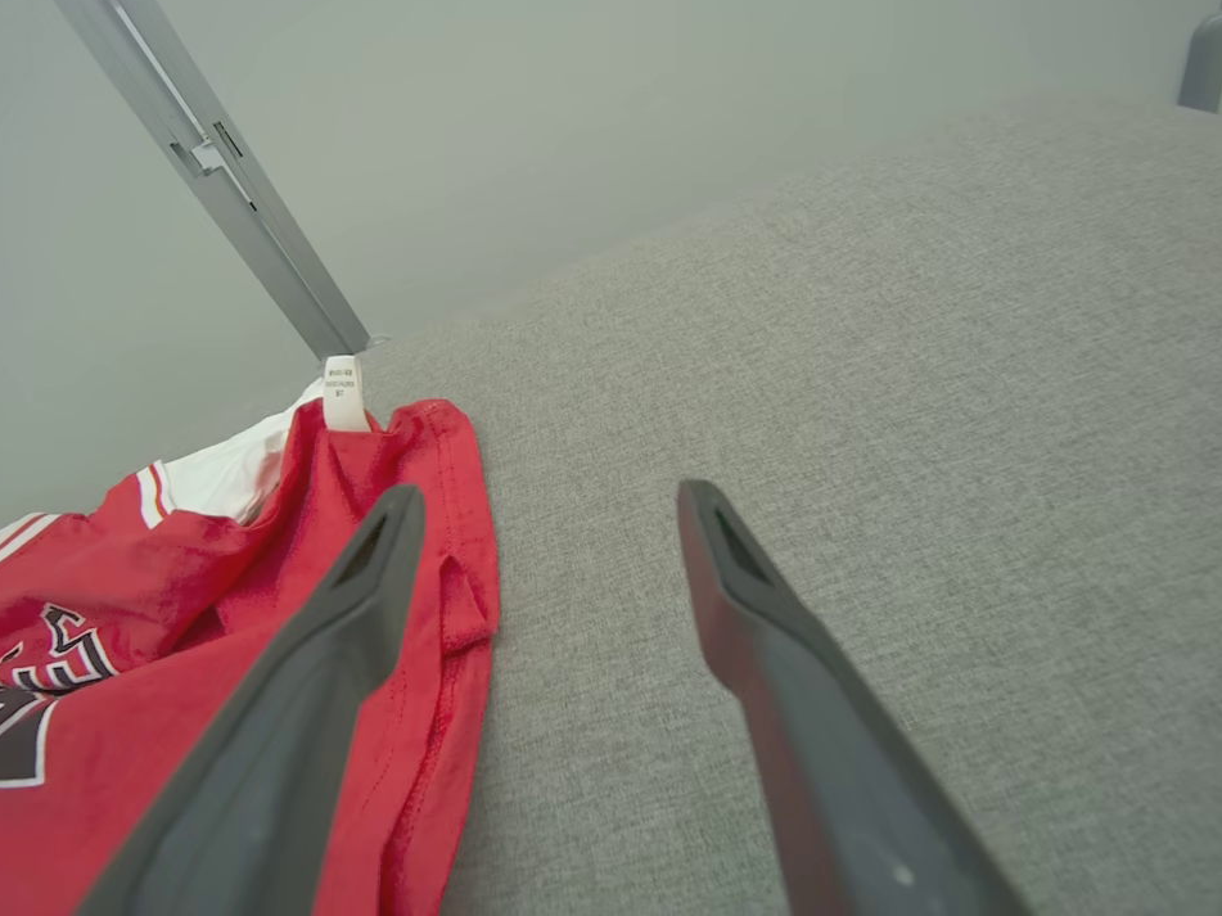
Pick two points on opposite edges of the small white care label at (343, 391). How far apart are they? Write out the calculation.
Actual size: about 3.1 cm
Opposite edges: (341, 357), (347, 431)
Size in the image = sqrt((347 - 341)^2 + (431 - 357)^2) = 74 px
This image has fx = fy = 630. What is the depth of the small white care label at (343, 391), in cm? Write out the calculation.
Distance from the camera = focal length * actual size / size in the image = 630 * 3.1 / 74 = 26.4 cm
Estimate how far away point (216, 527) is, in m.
0.261
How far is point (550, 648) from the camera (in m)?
0.204
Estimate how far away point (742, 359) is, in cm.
26.8
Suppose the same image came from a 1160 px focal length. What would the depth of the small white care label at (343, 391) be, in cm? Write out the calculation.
Distance from the camera = focal length * actual size / size in the image = 1160 * 3.1 / 74 = 48.6 cm
